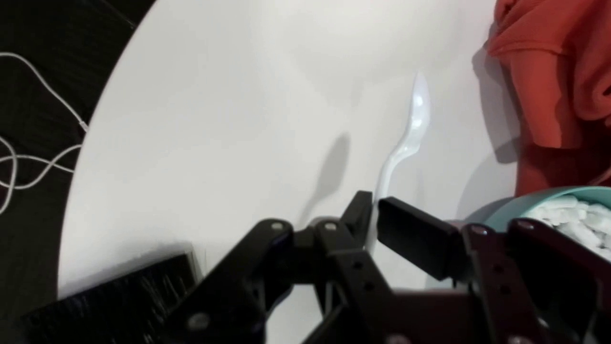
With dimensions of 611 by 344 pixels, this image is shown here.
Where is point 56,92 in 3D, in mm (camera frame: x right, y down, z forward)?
(-730, -234, 1014)

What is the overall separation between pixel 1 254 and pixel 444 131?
1309 mm

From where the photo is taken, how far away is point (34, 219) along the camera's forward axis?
3.456 feet

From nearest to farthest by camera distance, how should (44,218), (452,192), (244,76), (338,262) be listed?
(338,262), (244,76), (452,192), (44,218)

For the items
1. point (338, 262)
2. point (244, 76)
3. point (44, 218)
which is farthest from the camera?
point (44, 218)

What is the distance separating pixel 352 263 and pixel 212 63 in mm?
242

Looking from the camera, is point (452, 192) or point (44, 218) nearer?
point (452, 192)

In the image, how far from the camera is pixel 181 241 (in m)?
0.30

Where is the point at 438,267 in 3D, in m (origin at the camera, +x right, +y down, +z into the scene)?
(0.049, 0.035, 0.132)

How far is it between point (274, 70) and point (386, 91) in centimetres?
9.8

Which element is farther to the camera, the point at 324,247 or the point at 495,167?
the point at 495,167

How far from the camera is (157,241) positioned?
0.30 meters

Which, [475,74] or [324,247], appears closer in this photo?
[324,247]

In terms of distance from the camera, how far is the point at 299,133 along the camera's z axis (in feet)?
0.99

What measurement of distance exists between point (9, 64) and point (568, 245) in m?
1.32

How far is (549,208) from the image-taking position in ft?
0.99

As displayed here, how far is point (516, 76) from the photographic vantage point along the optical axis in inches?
11.46

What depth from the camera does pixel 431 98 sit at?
1.014 feet

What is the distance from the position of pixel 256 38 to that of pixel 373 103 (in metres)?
0.11

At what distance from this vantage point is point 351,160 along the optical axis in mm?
308

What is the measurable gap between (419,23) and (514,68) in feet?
0.28

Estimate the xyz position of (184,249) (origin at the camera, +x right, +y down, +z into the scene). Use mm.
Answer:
(-106, 65, 302)

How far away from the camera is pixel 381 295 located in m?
0.08
